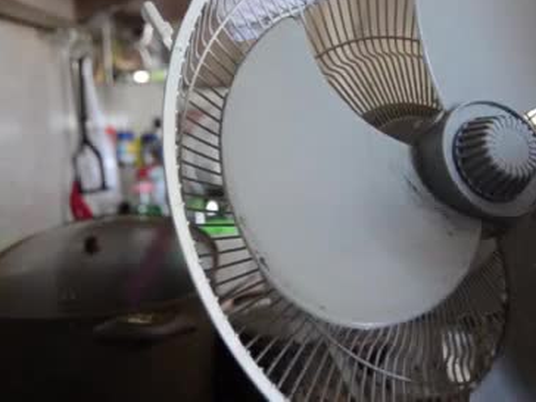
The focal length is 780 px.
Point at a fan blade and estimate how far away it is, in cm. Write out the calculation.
Position in the image: (333, 196)
Edges: (242, 64), (418, 314)
Size in pixels = √((418 − 242)² + (314 − 64)²) = 306 px
Real size ≈ 20.6 cm
Depth = focal length × real size / size in pixels = 780 × 20.6 / 306 = 52.5 cm
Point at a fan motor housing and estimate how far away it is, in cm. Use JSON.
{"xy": [483, 161], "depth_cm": 53.9}
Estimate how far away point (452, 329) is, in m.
0.610
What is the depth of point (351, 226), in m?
0.529
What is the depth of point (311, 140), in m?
0.530
